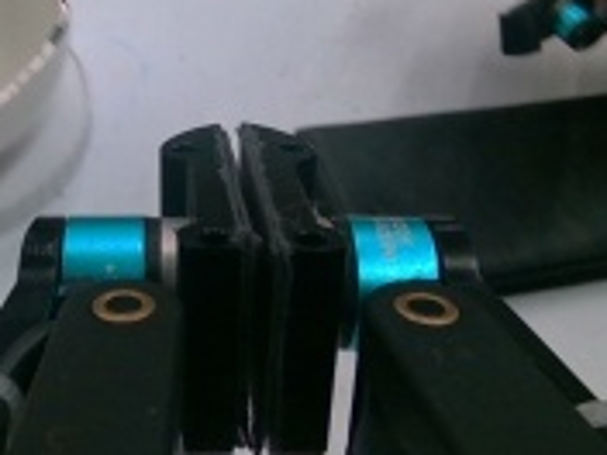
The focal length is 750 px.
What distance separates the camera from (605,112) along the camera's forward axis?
15.34 inches

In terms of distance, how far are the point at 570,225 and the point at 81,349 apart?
30.1 cm

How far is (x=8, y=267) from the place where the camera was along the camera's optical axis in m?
0.287

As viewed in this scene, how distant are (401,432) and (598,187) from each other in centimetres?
31.0

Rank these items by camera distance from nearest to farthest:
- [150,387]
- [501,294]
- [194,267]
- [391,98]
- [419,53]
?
[150,387] → [194,267] → [501,294] → [391,98] → [419,53]

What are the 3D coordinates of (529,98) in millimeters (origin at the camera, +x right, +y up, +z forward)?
(116, 69, 419)

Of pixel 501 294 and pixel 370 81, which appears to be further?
pixel 370 81

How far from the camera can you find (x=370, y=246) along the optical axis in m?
0.093

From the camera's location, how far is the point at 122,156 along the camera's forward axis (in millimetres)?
336

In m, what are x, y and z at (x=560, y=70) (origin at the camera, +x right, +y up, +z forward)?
(0.138, 0.088, 0.440)

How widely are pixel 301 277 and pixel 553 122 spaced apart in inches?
12.58

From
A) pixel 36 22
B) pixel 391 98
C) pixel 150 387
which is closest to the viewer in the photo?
pixel 150 387

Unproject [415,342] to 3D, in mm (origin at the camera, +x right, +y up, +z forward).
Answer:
(10, -11, 73)

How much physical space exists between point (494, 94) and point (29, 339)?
1.217ft

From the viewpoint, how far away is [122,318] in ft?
0.237

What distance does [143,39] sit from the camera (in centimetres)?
39.2

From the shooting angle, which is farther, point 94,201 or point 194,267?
point 94,201

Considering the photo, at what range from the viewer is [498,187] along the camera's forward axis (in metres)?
0.343

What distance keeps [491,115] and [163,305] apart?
31.9cm

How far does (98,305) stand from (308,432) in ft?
0.106

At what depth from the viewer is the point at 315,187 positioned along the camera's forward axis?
10.3 cm

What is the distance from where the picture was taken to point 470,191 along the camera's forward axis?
0.338m

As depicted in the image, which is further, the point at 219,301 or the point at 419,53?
the point at 419,53
